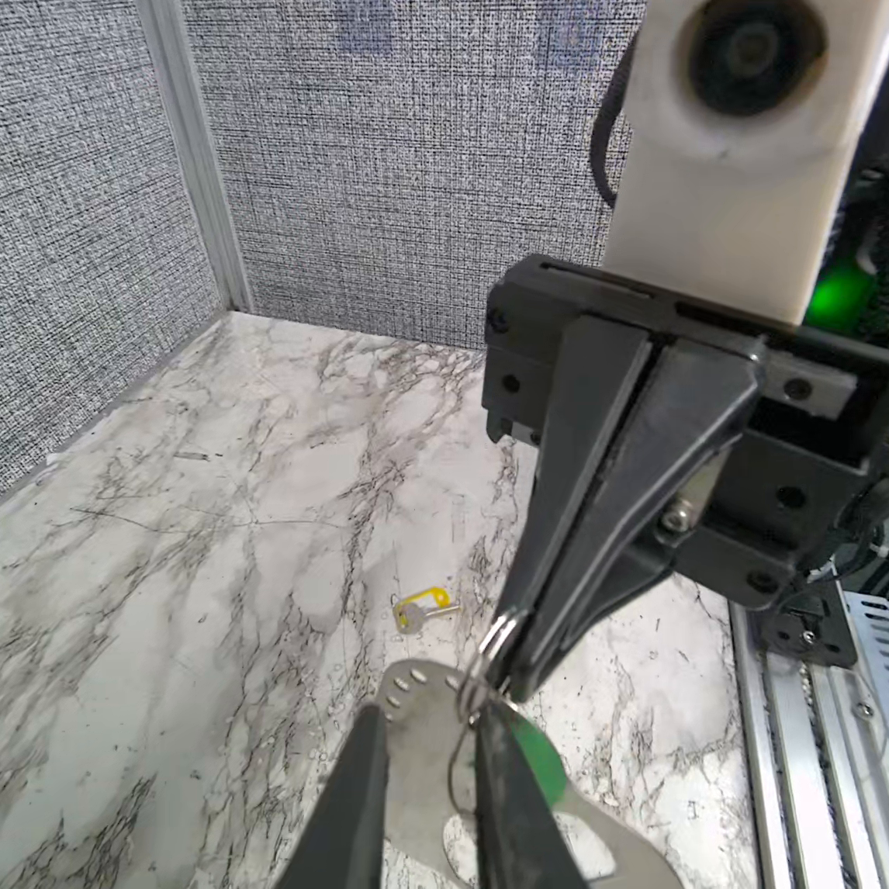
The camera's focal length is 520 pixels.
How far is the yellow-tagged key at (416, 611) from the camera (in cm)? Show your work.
Real size ≈ 5.0 cm
Endpoints: (396, 624), (448, 593)
Apparent size = √((448 - 396)² + (624 - 593)²) = 61 px
Distance from the camera = focal length · real size / apparent size = 520 · 5.0 / 61 = 42.6 cm
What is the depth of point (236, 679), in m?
0.403
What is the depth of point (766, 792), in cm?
34.0
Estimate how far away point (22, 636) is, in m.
0.433
